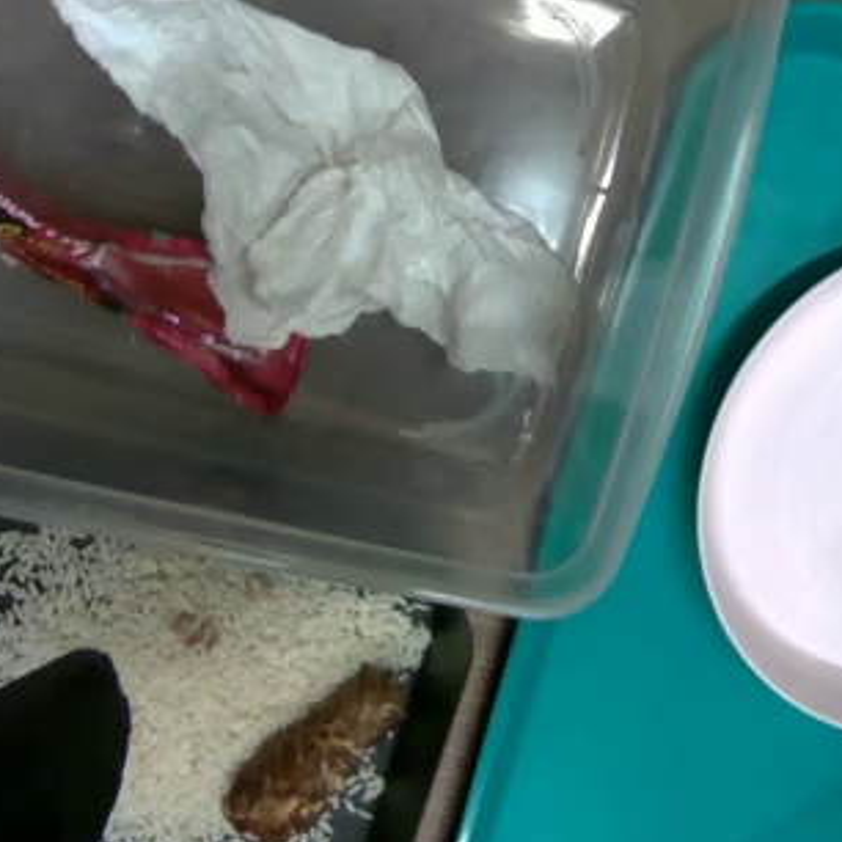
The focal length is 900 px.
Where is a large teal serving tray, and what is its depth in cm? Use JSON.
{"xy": [659, 771], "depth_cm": 34.5}
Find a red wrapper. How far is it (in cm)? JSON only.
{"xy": [141, 271], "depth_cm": 25.5}
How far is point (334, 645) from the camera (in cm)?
31.5
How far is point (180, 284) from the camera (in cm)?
26.3
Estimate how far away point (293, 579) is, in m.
0.310
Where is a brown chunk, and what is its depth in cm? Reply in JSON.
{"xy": [306, 758], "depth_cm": 30.3}
